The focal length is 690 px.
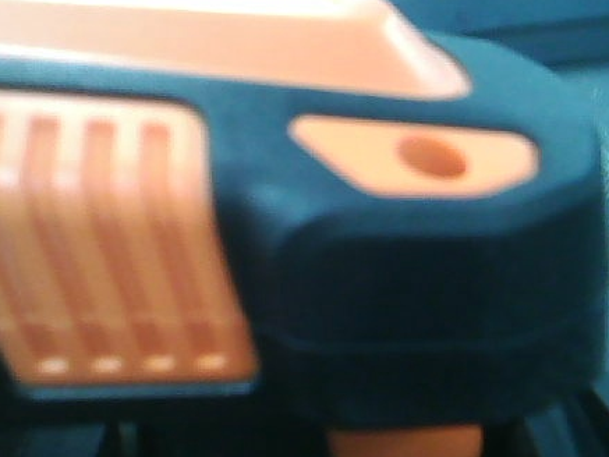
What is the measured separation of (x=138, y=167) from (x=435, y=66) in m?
0.03

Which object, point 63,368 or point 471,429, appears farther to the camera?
point 471,429

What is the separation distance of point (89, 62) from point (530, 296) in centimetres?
4.2

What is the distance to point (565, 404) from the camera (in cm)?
8.4

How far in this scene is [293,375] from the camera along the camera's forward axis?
5.8 centimetres

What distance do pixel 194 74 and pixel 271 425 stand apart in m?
0.05

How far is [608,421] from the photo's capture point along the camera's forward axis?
8.0 centimetres

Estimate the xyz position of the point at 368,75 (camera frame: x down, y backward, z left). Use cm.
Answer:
(-1.4, -6.3, -0.6)

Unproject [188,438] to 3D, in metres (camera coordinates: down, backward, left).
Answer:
(0.027, -0.092, 0.015)

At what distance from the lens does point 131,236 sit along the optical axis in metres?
0.05

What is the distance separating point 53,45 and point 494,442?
0.07m

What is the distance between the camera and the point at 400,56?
0.07 meters

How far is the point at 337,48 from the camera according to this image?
2.55 inches

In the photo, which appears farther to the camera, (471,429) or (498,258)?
(471,429)

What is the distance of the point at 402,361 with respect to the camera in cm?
5.7

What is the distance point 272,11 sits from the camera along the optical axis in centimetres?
6.6

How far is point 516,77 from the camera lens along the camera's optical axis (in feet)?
0.23

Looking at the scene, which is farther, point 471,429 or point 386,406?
point 471,429

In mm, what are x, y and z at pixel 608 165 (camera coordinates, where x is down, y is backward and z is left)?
(-48, -521, -230)
